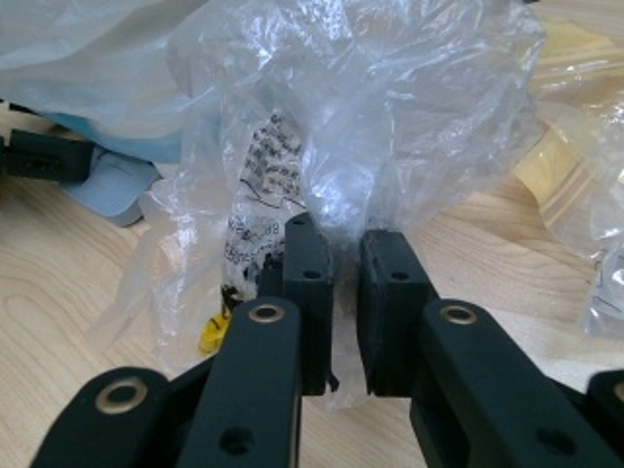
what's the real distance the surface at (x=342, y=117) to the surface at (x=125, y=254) about 160 mm
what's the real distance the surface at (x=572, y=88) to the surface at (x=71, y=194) about 272 mm
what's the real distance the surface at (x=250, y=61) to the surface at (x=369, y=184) about 49 mm
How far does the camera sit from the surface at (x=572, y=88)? about 207 mm
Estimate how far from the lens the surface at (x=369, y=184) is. about 102 mm
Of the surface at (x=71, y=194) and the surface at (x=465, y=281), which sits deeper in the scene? the surface at (x=71, y=194)
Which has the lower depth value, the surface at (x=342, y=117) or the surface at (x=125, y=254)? the surface at (x=342, y=117)
